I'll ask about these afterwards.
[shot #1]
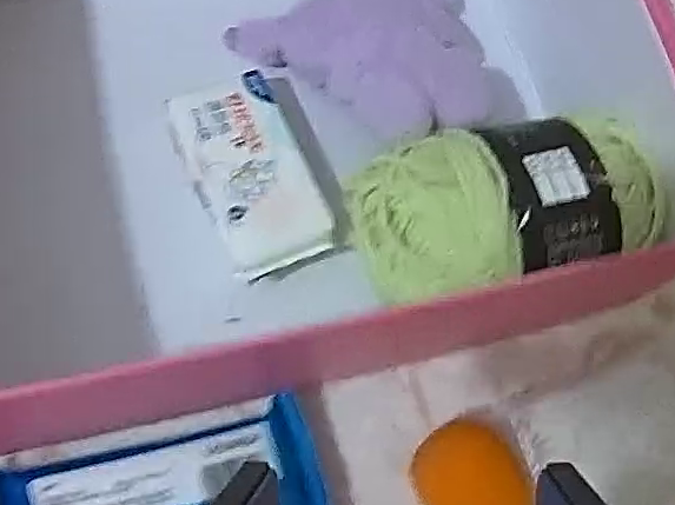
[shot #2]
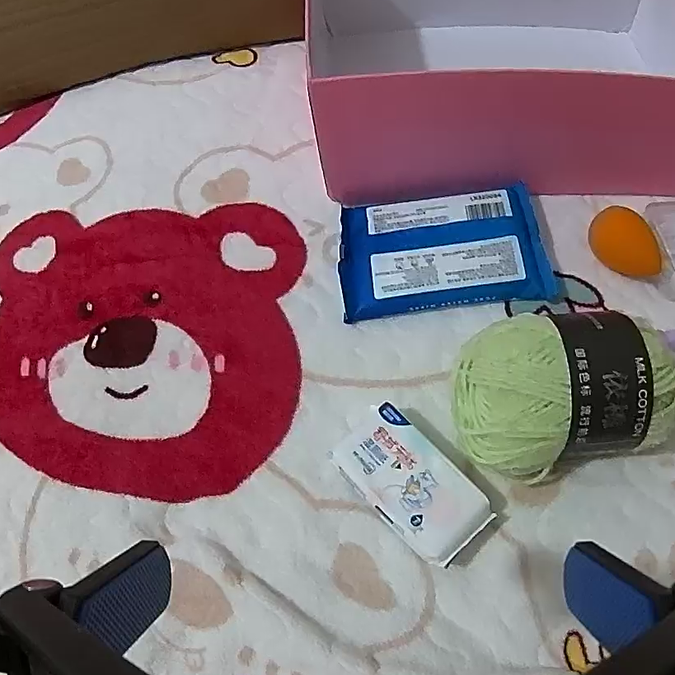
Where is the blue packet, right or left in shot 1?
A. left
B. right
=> A
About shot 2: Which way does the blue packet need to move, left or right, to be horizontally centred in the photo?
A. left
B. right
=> A
